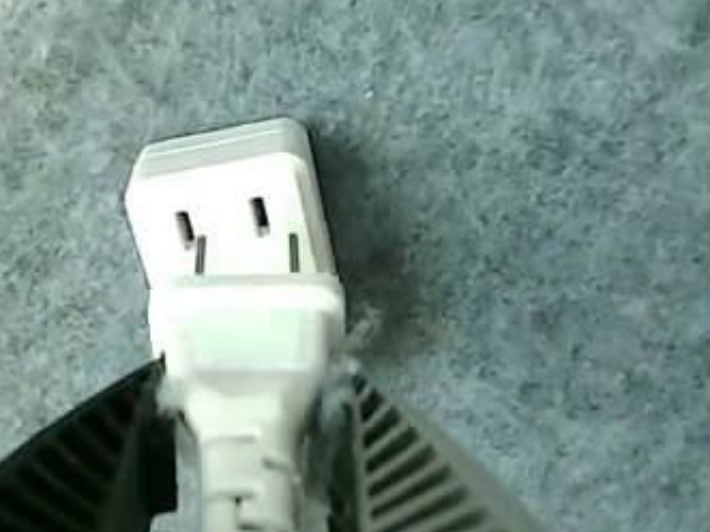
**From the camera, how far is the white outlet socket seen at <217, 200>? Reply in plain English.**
Relative to the camera, the white outlet socket seen at <217, 200> sits at a depth of 15 cm.

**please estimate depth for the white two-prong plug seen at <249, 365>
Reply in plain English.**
The white two-prong plug seen at <249, 365> lies at roughly 12 cm from the camera.

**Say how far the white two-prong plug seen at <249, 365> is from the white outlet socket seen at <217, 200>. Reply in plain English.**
Measured point to point, the white two-prong plug seen at <249, 365> and the white outlet socket seen at <217, 200> are 3 cm apart.

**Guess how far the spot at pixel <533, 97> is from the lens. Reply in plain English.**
The range from the camera to the spot at pixel <533, 97> is 17 cm.

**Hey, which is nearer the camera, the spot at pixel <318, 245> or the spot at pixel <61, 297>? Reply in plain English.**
Between the spot at pixel <318, 245> and the spot at pixel <61, 297>, the one that comes first in depth is the spot at pixel <318, 245>.

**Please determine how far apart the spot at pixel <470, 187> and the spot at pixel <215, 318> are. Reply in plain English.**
From the spot at pixel <470, 187> to the spot at pixel <215, 318> it is 7 cm.

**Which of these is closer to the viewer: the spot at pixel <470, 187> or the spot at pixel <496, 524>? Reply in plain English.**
Checking the spot at pixel <470, 187> against the spot at pixel <496, 524>, the one with less depth is the spot at pixel <496, 524>.

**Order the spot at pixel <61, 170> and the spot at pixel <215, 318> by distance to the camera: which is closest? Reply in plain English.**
The nearer to the camera, of the spot at pixel <61, 170> and the spot at pixel <215, 318>, is the spot at pixel <215, 318>.

